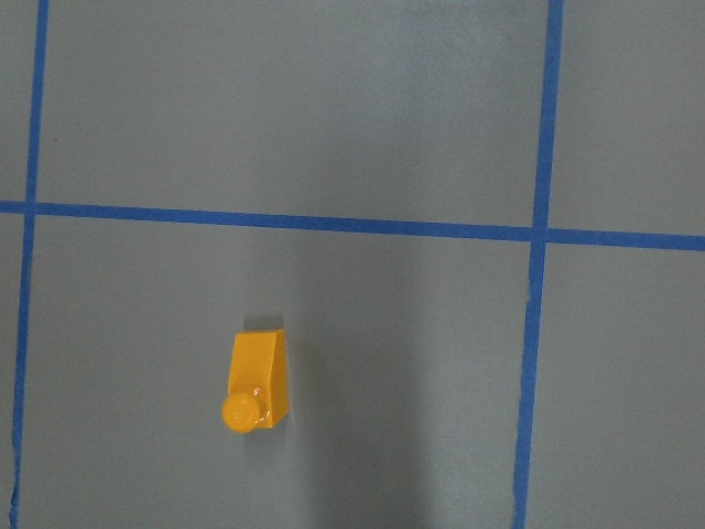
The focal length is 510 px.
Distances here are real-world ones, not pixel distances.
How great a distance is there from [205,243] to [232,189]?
4.6cm

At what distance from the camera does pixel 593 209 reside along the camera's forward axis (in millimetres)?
345

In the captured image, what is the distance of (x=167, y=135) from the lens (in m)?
0.392

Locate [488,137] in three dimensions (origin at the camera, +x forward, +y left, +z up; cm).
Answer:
(35.4, -9.4, 8.7)

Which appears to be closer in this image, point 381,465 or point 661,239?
point 661,239

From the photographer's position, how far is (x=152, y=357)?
0.397 meters

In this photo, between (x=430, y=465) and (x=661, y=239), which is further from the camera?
(x=430, y=465)

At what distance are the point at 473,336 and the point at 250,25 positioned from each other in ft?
0.921

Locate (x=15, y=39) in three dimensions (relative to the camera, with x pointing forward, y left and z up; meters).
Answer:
(0.412, 0.275, 0.182)

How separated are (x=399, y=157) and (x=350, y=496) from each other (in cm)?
25.0

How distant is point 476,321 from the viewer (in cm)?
35.8

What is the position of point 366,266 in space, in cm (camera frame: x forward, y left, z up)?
(37.0, -0.9, -0.2)

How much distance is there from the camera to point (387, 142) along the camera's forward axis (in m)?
0.366

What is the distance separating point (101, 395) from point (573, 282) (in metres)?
0.367

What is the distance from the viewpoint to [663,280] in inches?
13.31

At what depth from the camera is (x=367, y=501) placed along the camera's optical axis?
373 mm

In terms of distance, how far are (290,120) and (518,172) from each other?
0.551 feet

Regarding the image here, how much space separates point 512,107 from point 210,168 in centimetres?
22.4

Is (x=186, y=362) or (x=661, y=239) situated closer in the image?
(x=661, y=239)

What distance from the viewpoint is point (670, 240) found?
0.337 metres

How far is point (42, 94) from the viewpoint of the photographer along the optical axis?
40.9cm
